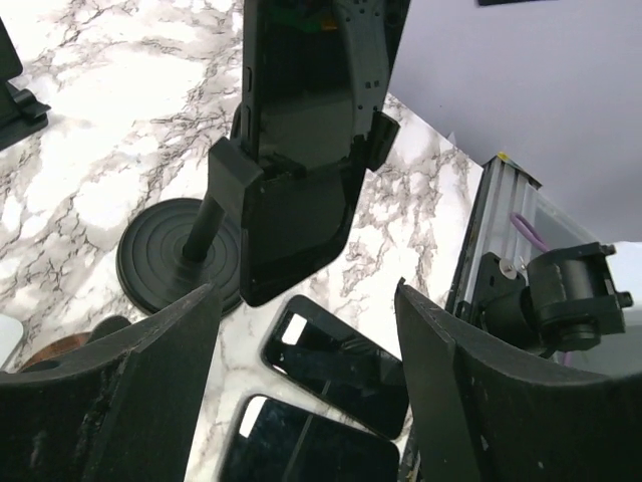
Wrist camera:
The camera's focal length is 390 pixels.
### how far r the fingers from the phone stand near column 177, row 266
That's about 8 inches.

